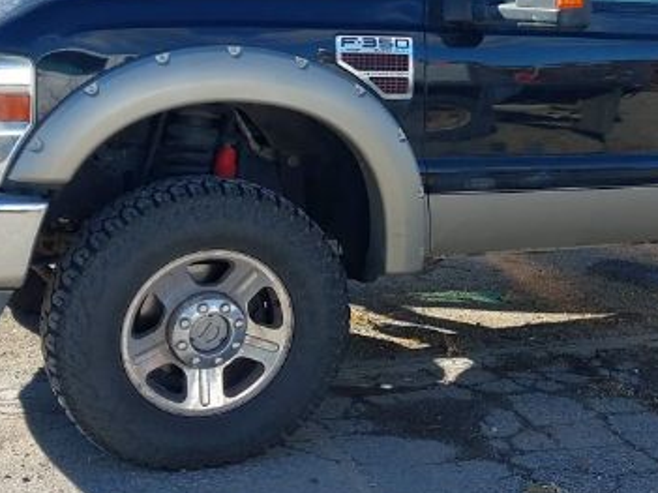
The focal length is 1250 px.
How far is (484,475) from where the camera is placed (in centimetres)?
401

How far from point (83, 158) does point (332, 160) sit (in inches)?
38.8

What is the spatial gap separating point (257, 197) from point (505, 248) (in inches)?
39.0

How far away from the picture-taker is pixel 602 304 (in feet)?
20.2

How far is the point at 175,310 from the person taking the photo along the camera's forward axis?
154 inches

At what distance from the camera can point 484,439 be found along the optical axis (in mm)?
4292

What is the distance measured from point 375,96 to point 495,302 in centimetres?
231

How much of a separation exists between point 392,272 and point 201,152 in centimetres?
75

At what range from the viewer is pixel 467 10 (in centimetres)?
403

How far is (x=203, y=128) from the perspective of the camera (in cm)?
420

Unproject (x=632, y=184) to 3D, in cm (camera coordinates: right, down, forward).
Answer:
(111, -22, 450)

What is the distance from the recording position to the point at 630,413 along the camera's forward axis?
15.0 feet

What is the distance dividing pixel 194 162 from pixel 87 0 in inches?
30.1

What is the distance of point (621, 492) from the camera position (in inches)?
153

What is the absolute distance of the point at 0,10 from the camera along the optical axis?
3628 mm

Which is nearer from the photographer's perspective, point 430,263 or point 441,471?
point 441,471

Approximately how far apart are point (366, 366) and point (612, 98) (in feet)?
4.84

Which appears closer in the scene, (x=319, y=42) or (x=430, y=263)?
(x=319, y=42)

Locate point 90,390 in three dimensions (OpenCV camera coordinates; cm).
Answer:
(-68, 41, 382)

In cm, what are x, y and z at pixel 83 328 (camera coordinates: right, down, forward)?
(-70, 23, 379)
